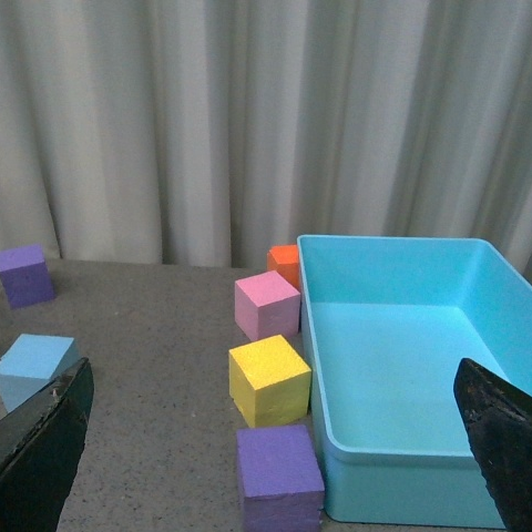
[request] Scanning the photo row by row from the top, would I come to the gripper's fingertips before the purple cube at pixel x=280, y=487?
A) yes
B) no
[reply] A
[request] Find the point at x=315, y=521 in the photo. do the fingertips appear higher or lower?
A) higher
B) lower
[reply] A
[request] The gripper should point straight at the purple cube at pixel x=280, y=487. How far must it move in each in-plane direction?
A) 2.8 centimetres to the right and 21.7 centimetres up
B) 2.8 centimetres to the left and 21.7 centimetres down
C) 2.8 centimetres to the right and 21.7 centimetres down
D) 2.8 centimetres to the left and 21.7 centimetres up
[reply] C
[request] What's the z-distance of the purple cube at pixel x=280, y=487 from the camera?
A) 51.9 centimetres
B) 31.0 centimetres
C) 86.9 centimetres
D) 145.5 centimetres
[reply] B
